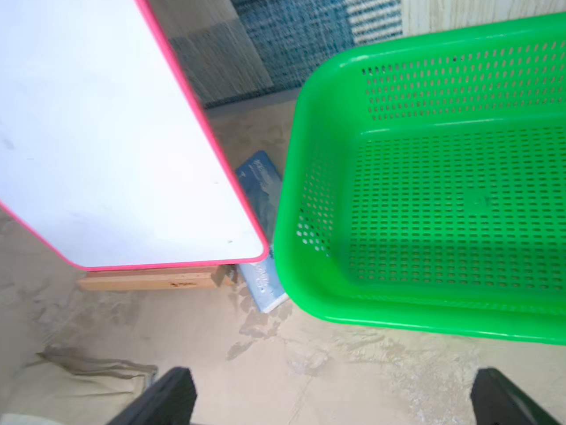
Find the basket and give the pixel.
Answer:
(486, 212)

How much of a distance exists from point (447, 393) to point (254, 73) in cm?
47.8

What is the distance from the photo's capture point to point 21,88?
260mm

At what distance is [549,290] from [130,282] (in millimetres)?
454

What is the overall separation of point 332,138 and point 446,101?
0.139m

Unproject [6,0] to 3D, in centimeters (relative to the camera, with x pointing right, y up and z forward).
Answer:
(-16.6, 12.1, 21.6)

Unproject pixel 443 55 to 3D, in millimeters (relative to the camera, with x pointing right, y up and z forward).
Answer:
(166, 151, 287)

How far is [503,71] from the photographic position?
281 mm

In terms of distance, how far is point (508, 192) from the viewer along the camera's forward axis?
289 millimetres

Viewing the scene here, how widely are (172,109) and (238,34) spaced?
0.857ft

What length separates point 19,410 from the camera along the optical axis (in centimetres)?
46.3

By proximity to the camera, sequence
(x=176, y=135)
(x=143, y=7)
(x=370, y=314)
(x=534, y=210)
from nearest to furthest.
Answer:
1. (x=143, y=7)
2. (x=370, y=314)
3. (x=176, y=135)
4. (x=534, y=210)

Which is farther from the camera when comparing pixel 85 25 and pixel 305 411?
pixel 305 411

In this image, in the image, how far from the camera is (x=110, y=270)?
16.34 inches

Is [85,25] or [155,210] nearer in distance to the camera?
[85,25]

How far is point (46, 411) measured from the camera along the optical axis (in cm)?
44.2

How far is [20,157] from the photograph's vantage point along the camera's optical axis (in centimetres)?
31.3

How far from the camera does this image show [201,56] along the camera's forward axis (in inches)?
18.90
